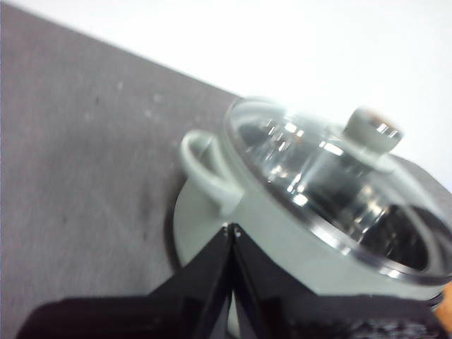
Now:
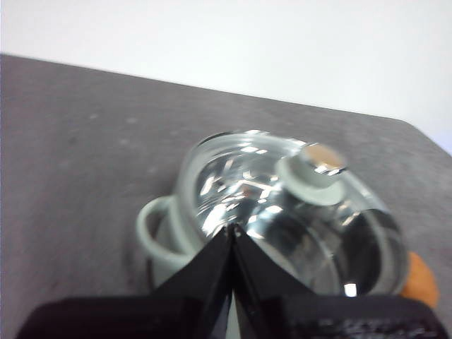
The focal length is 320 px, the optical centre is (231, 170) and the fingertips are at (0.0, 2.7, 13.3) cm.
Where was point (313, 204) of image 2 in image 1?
[367, 165]
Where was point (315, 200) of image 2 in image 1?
[370, 160]
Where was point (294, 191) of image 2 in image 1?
[349, 149]
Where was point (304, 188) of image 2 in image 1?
[359, 148]
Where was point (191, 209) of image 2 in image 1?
[238, 142]
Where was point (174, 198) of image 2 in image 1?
[216, 137]
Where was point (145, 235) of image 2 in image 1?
[189, 156]
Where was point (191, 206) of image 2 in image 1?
[239, 140]
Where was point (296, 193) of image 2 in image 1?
[350, 151]
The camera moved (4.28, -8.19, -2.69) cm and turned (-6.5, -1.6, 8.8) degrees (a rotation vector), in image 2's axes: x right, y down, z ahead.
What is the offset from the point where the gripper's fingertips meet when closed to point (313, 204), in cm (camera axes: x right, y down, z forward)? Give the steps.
Match in image 1: (367, 165)
Lens distortion: small
Without the rotation = (367, 165) rotated by (6.5, 1.6, -8.8) degrees = (374, 106)
Disparity in y = 106 - 204 = -98 px
Pixels from centre = 106 - 170 = -64 px
Depth = (focal length * move down - pixels from centre * move ahead) / disparity = (320 * (-8.19) - (-64) * (-2.69)) / (-98) = (-2620.8 - 172.16) / (-98) = -2792.96 / (-98) = 28.5 cm
Right of the camera = (x - centre x) * depth / focal length = (313 - 231) * 28.5 / 320 = 7.3 cm
Down from the camera = (y - centre y) * depth / focal length = (204 - 170) * 28.5 / 320 = 3.0 cm
From the fingertips = (right, down, depth) - fingertips = (7.3, 3.0, 28.5) - (0.0, 2.7, 13.3) = (7.3, 0.3, 15.2) cm
Between the fingers? no
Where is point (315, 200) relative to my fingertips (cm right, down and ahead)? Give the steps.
Match in image 1: (370, 160)
Lens distortion: small
Without the rotation = (370, 160) rotated by (6.5, 1.6, -8.8) degrees = (377, 101)
Disparity in y = 101 - 200 = -99 px
Pixels from centre = 101 - 170 = -69 px
Depth = (focal length * move down - pixels from centre * move ahead) / disparity = (320 * (-8.19) - (-69) * (-2.69)) / (-99) = (-2620.8 - 185.61) / (-99) = -2806.41 / (-99) = 28.3 cm
Right of the camera = (x - centre x) * depth / focal length = (315 - 231) * 28.3 / 320 = 7.4 cm
Down from the camera = (y - centre y) * depth / focal length = (200 - 170) * 28.3 / 320 = 2.7 cm
From the fingertips = (right, down, depth) - fingertips = (7.4, 2.7, 28.3) - (0.0, 2.7, 13.3) = (7.4, 0.0, 15.0) cm
Between the fingers? no
